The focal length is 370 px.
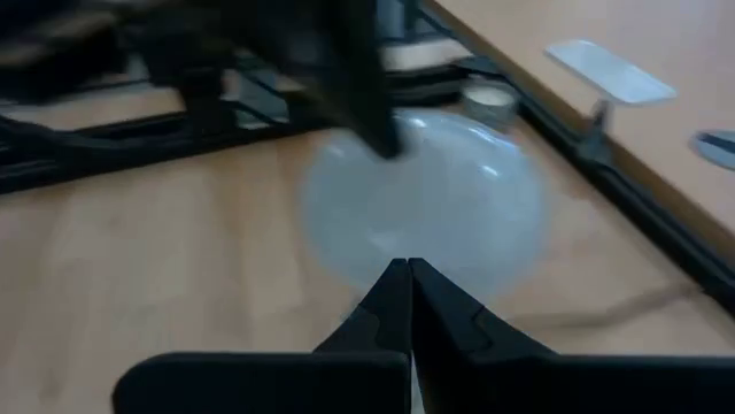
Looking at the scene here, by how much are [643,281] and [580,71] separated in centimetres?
36.9

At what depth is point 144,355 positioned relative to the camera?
0.270 m

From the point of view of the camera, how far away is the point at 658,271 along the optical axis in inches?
11.93

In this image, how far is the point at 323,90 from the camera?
0.134m

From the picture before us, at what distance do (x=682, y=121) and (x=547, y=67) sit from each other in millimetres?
192

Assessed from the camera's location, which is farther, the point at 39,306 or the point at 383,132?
the point at 39,306

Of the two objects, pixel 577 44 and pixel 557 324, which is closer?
pixel 557 324

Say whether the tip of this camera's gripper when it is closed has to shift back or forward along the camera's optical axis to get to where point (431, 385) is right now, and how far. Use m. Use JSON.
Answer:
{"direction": "back", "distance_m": 0.031}

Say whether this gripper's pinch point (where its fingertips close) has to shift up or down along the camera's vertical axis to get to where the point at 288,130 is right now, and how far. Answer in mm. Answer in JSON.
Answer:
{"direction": "up", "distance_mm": 112}

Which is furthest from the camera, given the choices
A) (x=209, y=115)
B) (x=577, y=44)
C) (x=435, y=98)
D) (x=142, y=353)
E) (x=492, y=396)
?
(x=577, y=44)

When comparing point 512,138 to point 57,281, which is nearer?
point 57,281

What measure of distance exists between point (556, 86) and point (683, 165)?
0.190 m

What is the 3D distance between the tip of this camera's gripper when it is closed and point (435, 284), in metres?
0.024

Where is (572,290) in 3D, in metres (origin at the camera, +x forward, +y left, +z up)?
(0.295, -0.159, -0.065)

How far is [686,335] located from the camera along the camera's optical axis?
0.870 ft

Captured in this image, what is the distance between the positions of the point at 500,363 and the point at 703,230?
1.354 feet

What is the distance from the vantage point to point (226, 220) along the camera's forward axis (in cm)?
36.3

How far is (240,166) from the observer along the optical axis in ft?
1.373

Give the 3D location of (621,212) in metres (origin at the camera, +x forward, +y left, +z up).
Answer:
(0.349, -0.236, -0.004)

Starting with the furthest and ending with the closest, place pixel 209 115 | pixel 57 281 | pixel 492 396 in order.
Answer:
pixel 209 115 → pixel 57 281 → pixel 492 396

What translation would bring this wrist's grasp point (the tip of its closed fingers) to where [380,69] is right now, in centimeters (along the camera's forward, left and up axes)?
(2.3, 0.7, 6.7)

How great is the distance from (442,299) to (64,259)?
0.390 m

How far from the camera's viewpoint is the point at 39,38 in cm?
11.8

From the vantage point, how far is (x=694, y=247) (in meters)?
0.304

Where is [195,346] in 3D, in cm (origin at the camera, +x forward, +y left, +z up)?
(27.3, 12.9, -10.1)

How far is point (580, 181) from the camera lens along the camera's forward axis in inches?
15.08

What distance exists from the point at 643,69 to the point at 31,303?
2.548 feet
